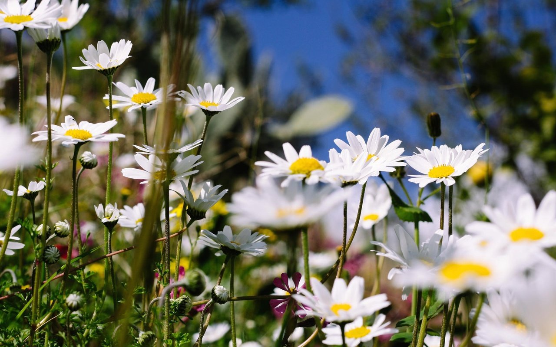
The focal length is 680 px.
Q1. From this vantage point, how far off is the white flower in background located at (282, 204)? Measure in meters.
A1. Roughly 0.213 meters from the viewpoint.

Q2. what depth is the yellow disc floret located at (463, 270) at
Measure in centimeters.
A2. Roughly 20.0 centimeters from the viewpoint.

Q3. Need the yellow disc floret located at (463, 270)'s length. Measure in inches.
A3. Somewhere around 0.6 inches.

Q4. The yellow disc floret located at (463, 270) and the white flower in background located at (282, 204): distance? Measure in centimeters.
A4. About 5.8 centimeters.

